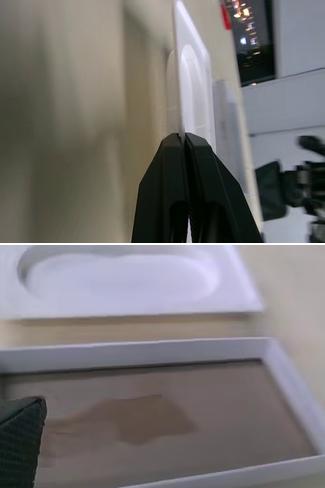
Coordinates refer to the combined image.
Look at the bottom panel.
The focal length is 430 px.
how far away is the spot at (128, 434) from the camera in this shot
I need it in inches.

about 8.7 in

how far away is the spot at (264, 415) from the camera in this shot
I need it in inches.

about 9.8 in

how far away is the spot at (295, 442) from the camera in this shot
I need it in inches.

about 9.3 in

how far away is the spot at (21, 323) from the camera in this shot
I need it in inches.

about 10.1 in

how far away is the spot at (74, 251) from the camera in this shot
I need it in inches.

about 12.6 in

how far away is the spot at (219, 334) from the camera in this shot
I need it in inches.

about 11.5 in

